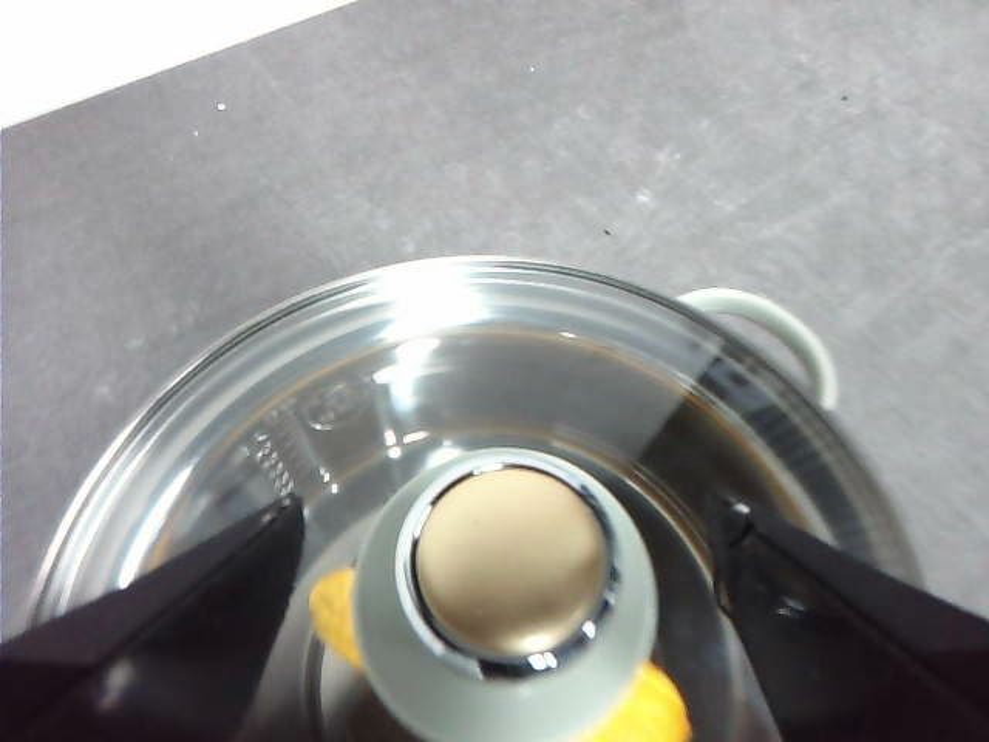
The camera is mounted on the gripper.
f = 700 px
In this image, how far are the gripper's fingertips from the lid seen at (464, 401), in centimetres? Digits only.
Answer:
13.8
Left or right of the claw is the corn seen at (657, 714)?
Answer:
right
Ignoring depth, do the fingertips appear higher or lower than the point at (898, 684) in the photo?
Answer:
higher
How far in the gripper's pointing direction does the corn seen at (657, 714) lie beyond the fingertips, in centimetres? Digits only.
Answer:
6.0
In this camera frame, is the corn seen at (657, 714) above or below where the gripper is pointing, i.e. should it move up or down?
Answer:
down
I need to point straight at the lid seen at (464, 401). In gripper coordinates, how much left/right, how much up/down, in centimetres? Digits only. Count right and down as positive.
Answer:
[-1.6, 3.3]
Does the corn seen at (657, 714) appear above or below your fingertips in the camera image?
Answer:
below
